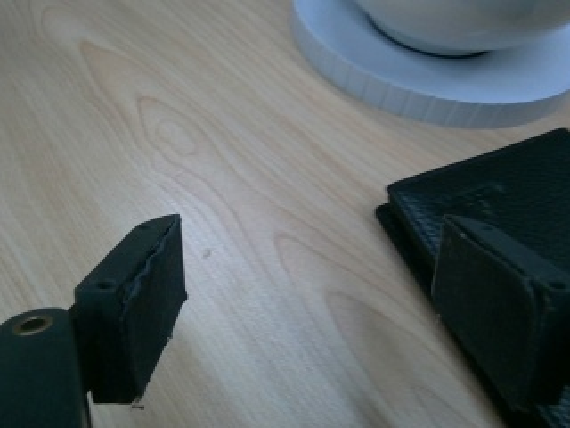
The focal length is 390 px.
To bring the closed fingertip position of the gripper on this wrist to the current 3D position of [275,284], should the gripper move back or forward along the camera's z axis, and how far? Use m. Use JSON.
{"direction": "forward", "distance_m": 0.024}

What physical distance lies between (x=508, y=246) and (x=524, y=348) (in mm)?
20

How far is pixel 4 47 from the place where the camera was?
0.645 ft

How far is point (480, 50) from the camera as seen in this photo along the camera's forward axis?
197 millimetres

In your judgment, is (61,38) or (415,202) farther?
(61,38)

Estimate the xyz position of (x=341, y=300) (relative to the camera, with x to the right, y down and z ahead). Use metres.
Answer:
(0.019, 0.030, 0.134)

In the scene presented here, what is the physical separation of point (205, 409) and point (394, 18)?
0.171m

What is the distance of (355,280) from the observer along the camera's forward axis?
0.139 m

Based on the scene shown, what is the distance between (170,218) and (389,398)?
85 mm

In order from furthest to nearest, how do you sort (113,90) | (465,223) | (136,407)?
(113,90), (136,407), (465,223)

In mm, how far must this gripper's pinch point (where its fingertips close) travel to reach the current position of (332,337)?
38

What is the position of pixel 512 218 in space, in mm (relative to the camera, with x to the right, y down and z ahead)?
(79, 2, 136)

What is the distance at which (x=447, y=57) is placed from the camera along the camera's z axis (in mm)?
193

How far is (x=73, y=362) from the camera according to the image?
0.057 meters

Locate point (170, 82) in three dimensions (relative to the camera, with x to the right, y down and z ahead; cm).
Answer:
(-5.7, -6.5, 19.0)

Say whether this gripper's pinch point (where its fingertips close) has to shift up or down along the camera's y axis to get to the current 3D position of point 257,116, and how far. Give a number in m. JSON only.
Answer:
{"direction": "up", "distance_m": 0.052}

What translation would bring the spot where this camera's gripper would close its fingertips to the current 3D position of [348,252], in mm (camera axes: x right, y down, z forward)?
(17, 8, 33)

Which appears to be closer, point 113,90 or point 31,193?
point 31,193

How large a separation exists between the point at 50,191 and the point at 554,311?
0.164 m

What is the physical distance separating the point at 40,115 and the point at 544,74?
240 mm

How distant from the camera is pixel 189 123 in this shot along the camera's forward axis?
0.577 feet

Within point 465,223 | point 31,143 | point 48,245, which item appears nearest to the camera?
point 465,223

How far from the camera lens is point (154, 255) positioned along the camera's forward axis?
0.259 ft

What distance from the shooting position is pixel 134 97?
0.183m

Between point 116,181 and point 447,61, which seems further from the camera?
point 447,61

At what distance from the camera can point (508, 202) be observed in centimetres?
13.9
